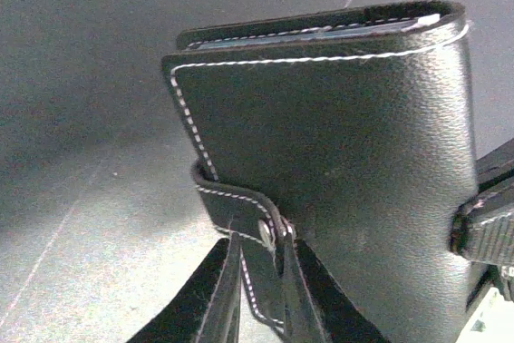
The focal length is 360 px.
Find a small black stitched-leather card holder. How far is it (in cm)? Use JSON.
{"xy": [332, 112], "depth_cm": 7.1}
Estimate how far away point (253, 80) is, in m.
0.078
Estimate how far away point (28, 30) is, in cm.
14.7
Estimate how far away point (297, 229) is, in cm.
9.2
